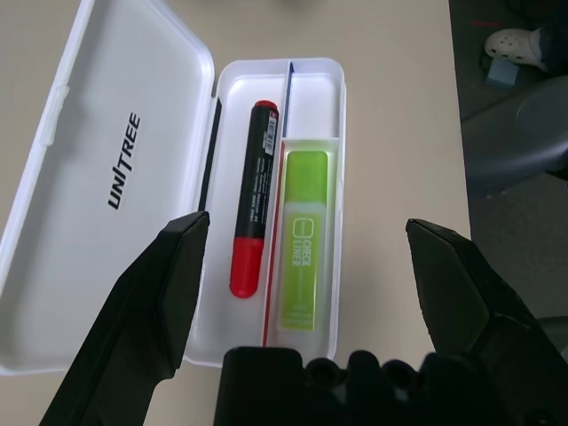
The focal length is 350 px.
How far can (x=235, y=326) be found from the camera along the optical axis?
19.5 cm

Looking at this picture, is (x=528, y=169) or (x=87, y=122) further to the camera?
(x=528, y=169)

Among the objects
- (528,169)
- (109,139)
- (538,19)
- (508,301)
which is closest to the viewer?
(508,301)

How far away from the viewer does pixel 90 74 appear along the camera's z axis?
165 mm

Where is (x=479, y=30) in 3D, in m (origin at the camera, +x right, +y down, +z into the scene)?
(0.623, -0.589, 1.105)

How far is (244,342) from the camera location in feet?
0.630

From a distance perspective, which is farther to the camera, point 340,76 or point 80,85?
point 340,76

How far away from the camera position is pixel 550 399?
0.063m

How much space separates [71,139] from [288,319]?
0.135m

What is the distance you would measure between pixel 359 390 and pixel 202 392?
160 millimetres

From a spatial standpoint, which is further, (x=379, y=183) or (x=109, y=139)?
(x=379, y=183)

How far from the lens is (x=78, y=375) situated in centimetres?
6.5

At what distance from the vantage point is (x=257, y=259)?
0.200 m

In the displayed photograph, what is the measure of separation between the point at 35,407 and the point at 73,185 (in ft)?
0.455

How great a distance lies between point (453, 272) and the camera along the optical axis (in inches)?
3.48

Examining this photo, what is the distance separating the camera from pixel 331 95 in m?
0.235

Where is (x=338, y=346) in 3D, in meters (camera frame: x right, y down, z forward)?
(0.029, 0.071, 0.189)

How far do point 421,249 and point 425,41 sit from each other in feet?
0.643

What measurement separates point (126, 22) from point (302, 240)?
0.150 metres

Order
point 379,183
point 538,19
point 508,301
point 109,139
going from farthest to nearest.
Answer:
1. point 538,19
2. point 379,183
3. point 109,139
4. point 508,301

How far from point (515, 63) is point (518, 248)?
56.9cm

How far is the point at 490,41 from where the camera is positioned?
104.3 centimetres

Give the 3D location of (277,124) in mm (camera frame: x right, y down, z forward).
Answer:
(-4, -59, 228)
